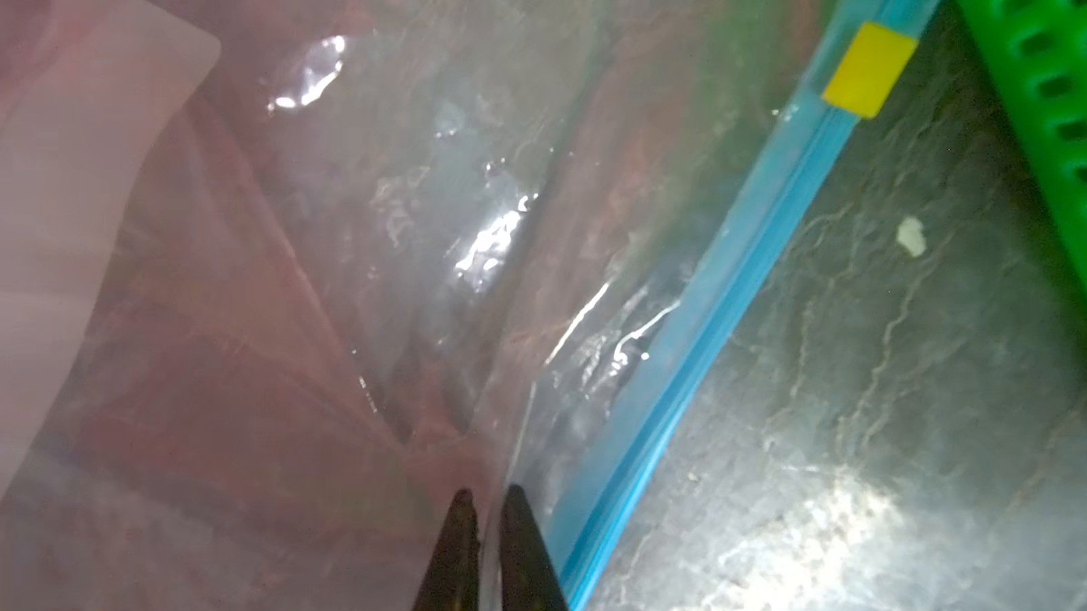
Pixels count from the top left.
The yellow slider at <866, 68> is where the empty zip-top bag at <441, 163> has to end up. Which way does it move, left or right?
Right.
Assuming the empty zip-top bag at <441, 163> stays put, should the yellow slider at <866, 68> be carried down or up in the picture to reach it?
Down.
Is the yellow slider at <866, 68> narrow enough for a parallel gripper with a 0.03 meters stroke? Return a boolean.
True
